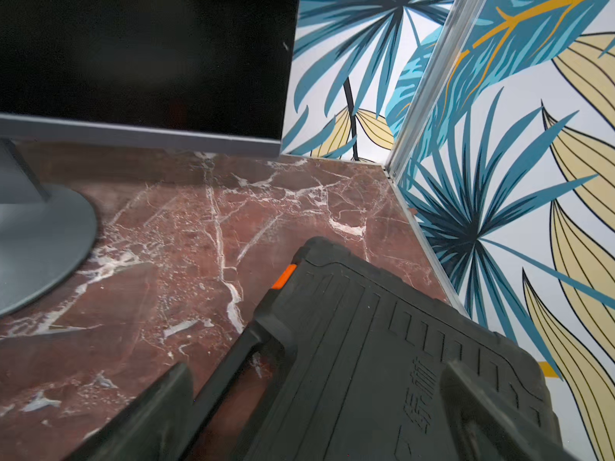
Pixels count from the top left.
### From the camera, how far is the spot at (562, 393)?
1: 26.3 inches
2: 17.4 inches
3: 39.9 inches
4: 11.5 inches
4: 11.5 inches

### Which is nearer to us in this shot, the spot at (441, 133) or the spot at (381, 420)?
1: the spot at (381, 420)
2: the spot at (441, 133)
1: the spot at (381, 420)

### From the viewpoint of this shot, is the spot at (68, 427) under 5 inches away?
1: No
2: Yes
1: No

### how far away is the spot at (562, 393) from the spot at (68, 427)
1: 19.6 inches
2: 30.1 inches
1: 19.6 inches

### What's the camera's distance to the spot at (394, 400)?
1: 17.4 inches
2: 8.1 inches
2: 8.1 inches

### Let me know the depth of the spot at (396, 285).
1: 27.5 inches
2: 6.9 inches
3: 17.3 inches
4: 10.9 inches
4: 10.9 inches

